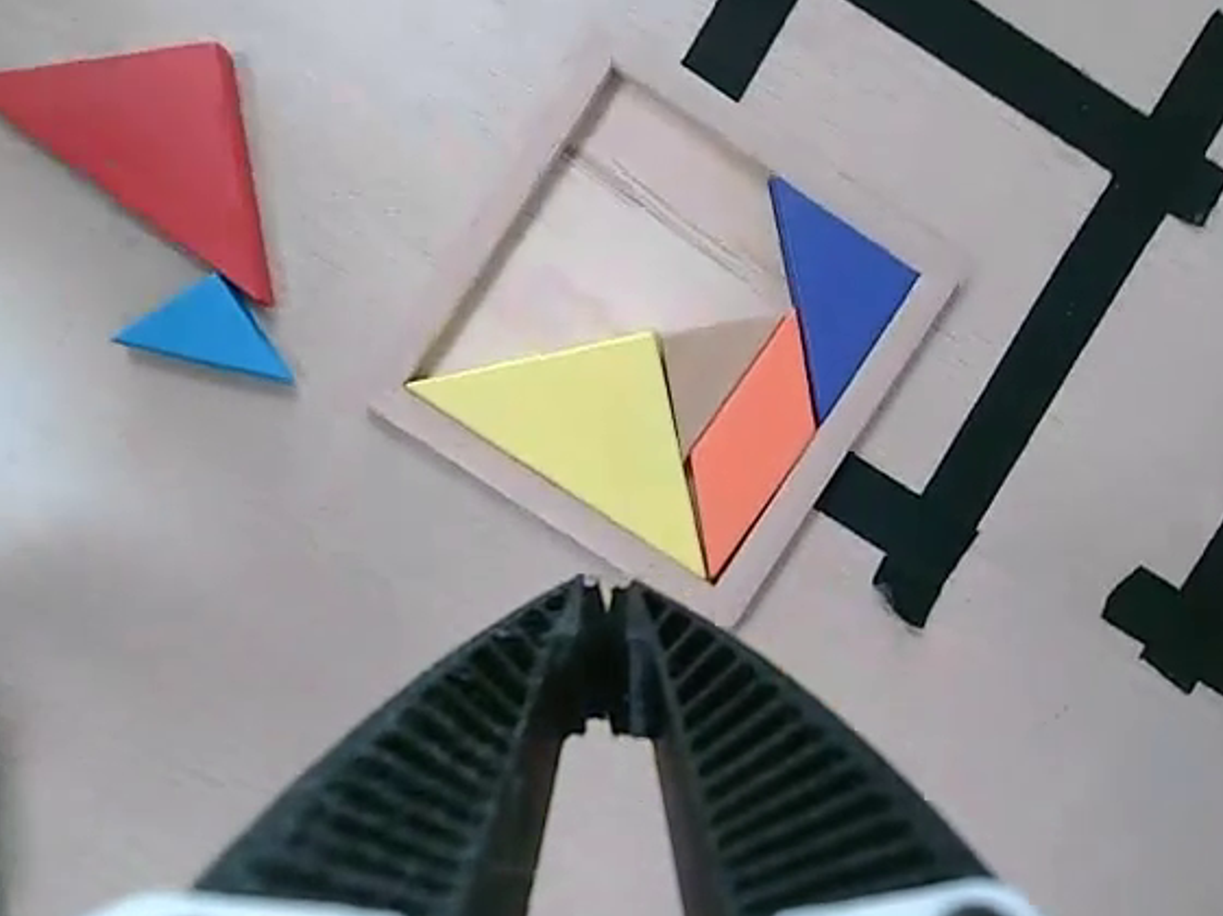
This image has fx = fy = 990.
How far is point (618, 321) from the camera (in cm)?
27.9
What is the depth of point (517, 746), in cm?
9.9
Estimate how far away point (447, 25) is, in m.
0.28
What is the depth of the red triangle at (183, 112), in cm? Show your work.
Actual span ≈ 5.1 cm
Endpoints: (118, 202), (228, 53)
Apparent span = √((228 - 118)² + (202 - 53)²) = 185 px
Distance from the camera = focal length × actual span / apparent span = 990 × 5.1 / 185 = 27.3 cm
